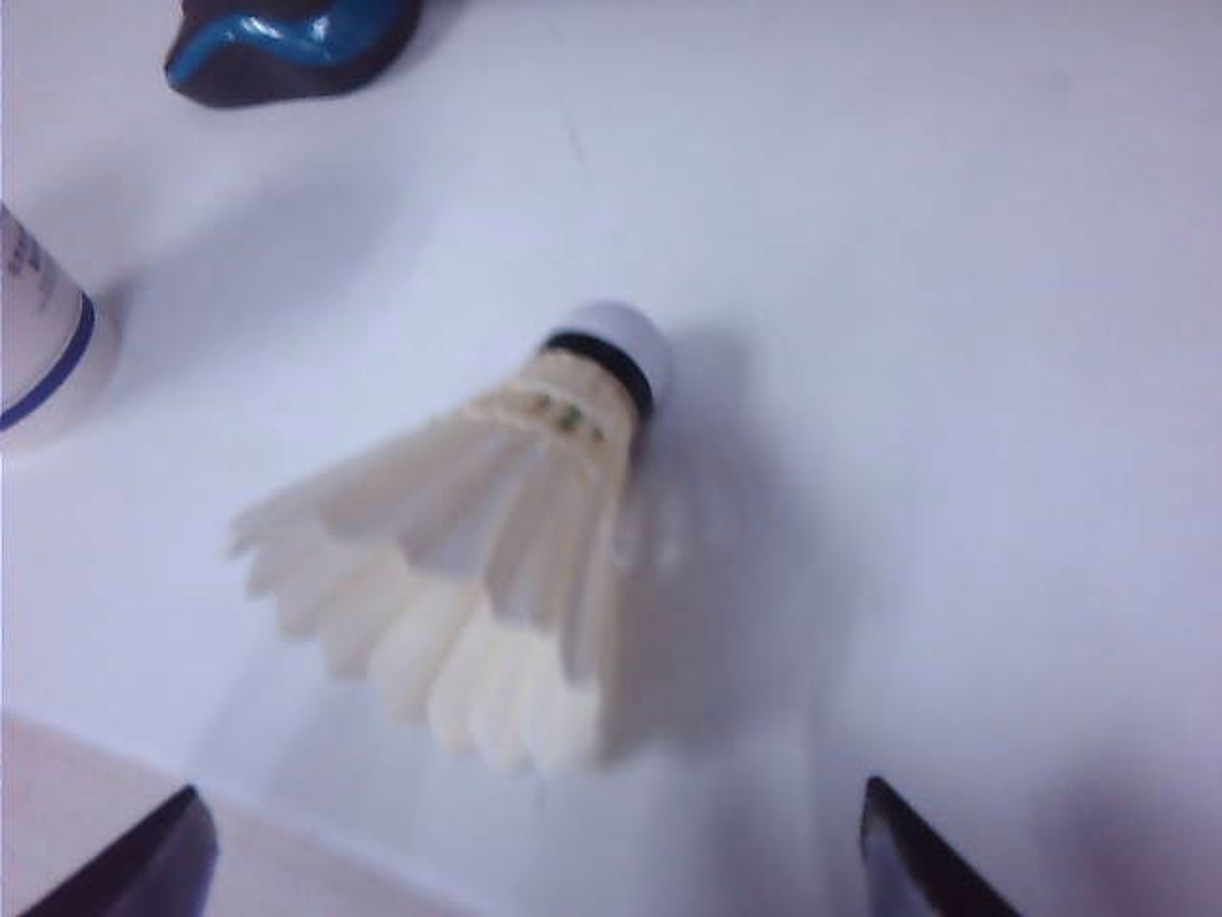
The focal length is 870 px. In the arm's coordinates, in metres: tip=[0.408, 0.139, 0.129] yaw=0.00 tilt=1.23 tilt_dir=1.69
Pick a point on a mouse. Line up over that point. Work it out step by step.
Mouse: pixel (289, 44)
Spot straight below the gripper: (664, 897)
Gap right in the image: about -0.112 m
Gap up in the image: about 0.246 m
Image right, in the arm's axes = (cos(yaw), sin(yaw)) = (cos(0.00), sin(0.00)) = (1.000, 0.000)
Image up, in the arm's axes = (-sin(yaw), cos(yaw)) = (0.000, 1.000)
Move = gap right * image right + gap up * image up = -0.112 * (1.000, 0.000) + 0.246 * (0.000, 1.000) = (-0.112, 0.246) m
Goal = tip + move = (0.408, 0.139) + (-0.112, 0.246) = (0.296, 0.385) m
Distance to move = sqrt((-0.112)^2 + 0.246^2) = 0.270 m
Already lined up (within 0.02 m)? 0.270 >= 0.02, so no
